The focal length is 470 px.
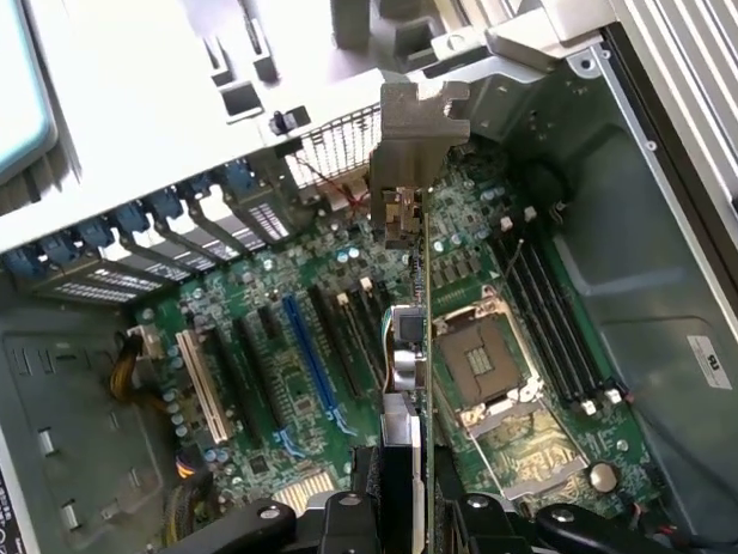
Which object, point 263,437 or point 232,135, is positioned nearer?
point 232,135

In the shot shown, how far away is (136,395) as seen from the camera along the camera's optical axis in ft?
1.079

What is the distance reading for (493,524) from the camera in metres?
0.087

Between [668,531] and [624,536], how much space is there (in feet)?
0.967

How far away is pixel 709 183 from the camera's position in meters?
0.217

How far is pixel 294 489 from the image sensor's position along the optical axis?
341mm

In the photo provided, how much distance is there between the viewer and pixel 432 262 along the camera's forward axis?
369mm

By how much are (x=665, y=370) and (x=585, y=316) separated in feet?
0.254

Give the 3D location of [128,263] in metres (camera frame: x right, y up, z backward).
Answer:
(-0.146, 0.008, -0.284)

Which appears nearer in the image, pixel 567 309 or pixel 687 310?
pixel 687 310

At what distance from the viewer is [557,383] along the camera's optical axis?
35.2cm

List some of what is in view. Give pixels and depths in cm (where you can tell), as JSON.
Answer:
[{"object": "gpu", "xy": [421, 351]}, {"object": "CPU socket", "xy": [483, 358], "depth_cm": 35.8}]

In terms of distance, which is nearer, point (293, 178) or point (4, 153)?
point (293, 178)

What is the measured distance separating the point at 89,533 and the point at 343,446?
169 mm

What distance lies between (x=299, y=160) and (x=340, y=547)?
245 millimetres

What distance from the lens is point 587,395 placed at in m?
0.346

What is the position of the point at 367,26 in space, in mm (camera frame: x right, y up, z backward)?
(-1, 208, -393)

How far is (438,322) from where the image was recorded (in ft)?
1.179
